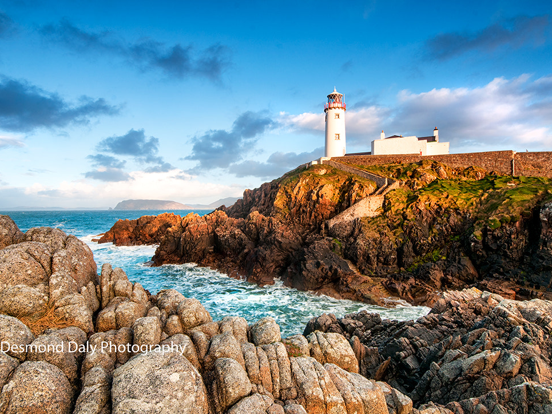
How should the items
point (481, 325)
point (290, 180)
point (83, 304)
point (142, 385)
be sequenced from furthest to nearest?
1. point (290, 180)
2. point (481, 325)
3. point (83, 304)
4. point (142, 385)

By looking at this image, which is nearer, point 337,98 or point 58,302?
point 58,302

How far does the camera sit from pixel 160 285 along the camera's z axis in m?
33.8

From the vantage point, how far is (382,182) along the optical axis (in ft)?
129

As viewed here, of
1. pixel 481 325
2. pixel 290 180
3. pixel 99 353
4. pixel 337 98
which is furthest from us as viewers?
pixel 337 98

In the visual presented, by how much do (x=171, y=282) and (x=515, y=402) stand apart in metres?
31.7

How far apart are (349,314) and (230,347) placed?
11.9 meters

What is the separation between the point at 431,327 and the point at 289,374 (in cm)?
1045

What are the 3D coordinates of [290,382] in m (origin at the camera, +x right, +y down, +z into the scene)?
(0.46, 5.60, 9.71)

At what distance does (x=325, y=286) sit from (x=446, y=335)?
14310 millimetres

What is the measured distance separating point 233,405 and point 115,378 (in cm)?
313

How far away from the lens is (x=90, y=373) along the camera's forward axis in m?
8.06

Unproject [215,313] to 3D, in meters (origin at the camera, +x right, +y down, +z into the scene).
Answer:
(-5.06, 8.99, 26.02)

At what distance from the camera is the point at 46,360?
8.17 meters

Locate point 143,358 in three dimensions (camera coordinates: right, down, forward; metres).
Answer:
(-3.47, 3.97, 8.11)

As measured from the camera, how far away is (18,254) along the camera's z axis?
10.8m

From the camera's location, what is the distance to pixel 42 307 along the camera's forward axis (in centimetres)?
984

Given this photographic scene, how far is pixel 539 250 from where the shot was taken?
25.4 m

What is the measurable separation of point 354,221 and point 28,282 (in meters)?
29.4

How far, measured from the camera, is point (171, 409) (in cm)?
733

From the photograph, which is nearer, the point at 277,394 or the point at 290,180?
the point at 277,394

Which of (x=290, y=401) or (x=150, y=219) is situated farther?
(x=150, y=219)

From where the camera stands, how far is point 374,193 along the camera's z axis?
37773mm
